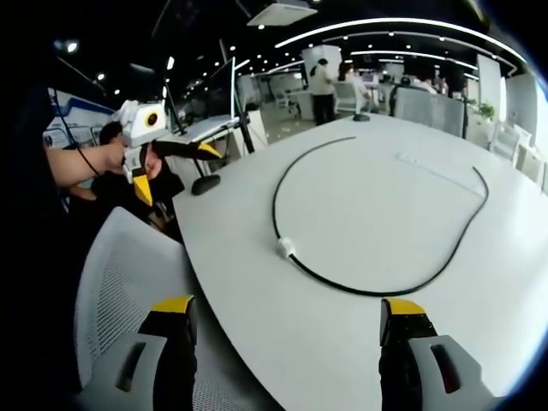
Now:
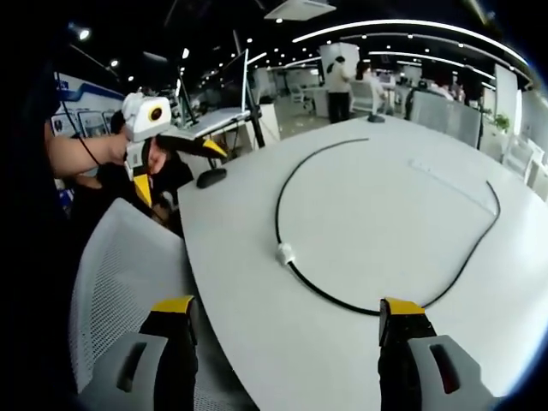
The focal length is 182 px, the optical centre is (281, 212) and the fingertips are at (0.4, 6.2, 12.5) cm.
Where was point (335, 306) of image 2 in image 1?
[337, 292]
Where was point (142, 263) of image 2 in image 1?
[144, 269]
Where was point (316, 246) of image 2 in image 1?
[314, 238]
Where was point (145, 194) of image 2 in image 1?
[146, 194]
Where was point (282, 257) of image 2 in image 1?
[283, 251]
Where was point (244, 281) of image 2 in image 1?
[248, 277]
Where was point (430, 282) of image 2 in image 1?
[422, 264]
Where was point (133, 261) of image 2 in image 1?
[134, 268]
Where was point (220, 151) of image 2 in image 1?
[216, 154]
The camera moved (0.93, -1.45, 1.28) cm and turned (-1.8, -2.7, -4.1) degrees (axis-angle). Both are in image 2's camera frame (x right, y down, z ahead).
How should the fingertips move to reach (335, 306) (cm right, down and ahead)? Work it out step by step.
Match in image 1: (337, 292)
Lens distortion: too large to triangulate
Depth by eye ≈ 19.8 cm
Right of the camera ≈ 6.6 cm
Down from the camera ≈ 11.6 cm
Offset = (right, down, depth) − fingertips = (6.6, 11.6, 19.8) − (0.4, 6.2, 12.5) = (6.2, 5.4, 7.3) cm
Is that point where the fingertips would close? no
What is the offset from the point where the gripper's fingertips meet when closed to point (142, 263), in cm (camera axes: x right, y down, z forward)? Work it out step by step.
Match in image 1: (144, 269)
Lens distortion: too large to triangulate
Depth by eye ≈ 22.9 cm
Right of the camera ≈ -23.3 cm
Down from the camera ≈ 8.4 cm
Offset = (right, down, depth) − fingertips = (-23.3, 8.4, 22.9) − (0.4, 6.2, 12.5) = (-23.7, 2.2, 10.4) cm
Is that point where the fingertips would close? no
